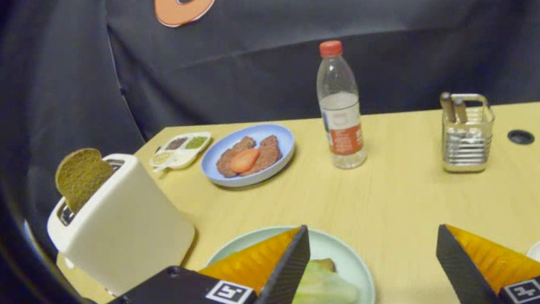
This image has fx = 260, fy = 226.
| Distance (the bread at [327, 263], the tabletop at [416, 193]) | 7.1 inches. |
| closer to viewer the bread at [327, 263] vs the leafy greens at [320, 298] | The leafy greens. |
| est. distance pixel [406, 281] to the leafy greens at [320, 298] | 4.0 inches. |
